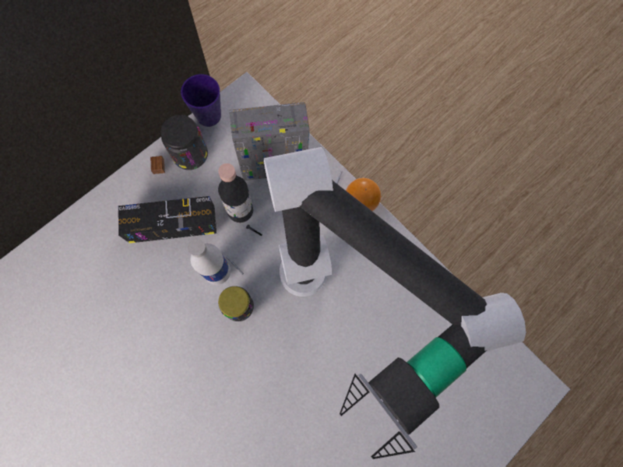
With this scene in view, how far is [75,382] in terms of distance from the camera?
0.939 metres

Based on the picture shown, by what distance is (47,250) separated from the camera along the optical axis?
1010 millimetres

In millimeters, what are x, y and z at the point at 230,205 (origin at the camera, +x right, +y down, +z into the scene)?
(-166, -58, 926)

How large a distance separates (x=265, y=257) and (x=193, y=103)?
1.336 ft

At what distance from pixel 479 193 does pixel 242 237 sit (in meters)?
1.360

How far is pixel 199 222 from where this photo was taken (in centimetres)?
97.1

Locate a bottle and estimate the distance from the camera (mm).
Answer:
(234,194), 893 mm

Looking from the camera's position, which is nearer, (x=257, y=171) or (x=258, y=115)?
(x=258, y=115)

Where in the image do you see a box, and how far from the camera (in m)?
(167, 219), 0.969 m

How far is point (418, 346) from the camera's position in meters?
0.988

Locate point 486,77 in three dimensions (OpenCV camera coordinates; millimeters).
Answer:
(845, -754, 2193)

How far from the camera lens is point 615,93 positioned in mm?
2200

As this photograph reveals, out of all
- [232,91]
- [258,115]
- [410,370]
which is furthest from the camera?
[232,91]

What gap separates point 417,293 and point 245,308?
0.367m

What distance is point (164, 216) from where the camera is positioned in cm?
97.1

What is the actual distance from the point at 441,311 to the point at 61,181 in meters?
1.159

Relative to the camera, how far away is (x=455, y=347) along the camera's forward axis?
25.93 inches

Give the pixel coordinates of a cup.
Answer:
(202, 96)

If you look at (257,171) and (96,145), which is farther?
(96,145)

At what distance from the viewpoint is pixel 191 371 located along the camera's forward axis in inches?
37.57
